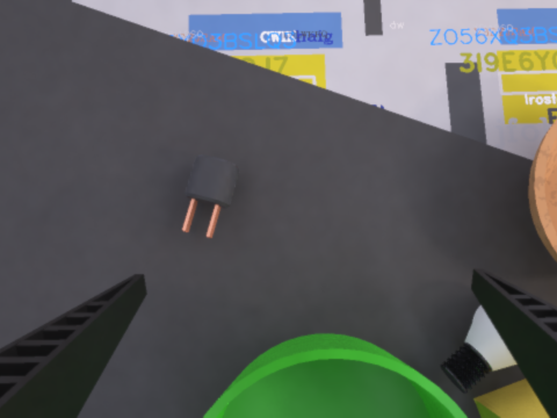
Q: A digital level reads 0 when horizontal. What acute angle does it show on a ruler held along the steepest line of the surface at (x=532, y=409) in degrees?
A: 90 degrees
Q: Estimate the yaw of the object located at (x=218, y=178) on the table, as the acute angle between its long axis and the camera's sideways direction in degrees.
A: 75 degrees
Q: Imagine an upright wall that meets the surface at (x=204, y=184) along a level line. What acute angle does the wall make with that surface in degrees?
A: 89 degrees
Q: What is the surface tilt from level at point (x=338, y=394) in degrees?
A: 0 degrees
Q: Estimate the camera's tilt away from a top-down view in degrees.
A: 10 degrees
